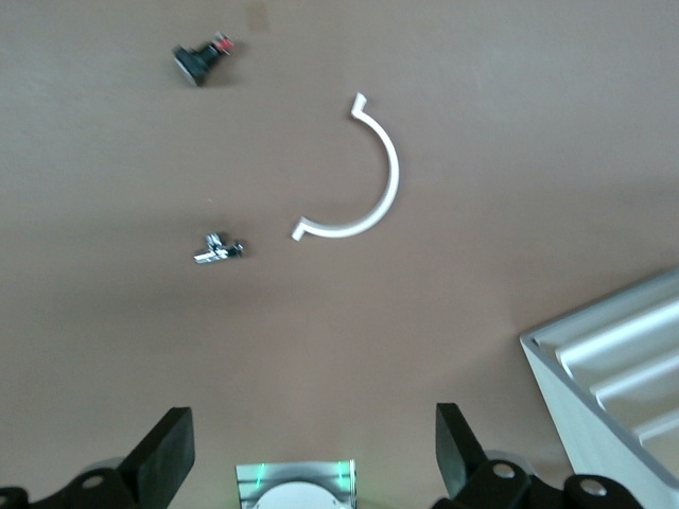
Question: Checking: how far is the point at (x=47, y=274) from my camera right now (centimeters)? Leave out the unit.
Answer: 55.1

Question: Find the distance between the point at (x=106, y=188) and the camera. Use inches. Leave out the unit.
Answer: 20.5

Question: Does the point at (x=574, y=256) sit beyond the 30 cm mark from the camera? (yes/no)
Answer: Yes.

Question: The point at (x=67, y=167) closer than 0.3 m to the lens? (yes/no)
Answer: No.

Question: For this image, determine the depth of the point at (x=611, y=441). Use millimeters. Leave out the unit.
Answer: 413

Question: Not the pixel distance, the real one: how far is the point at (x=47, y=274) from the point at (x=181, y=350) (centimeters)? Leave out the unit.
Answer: 20.5

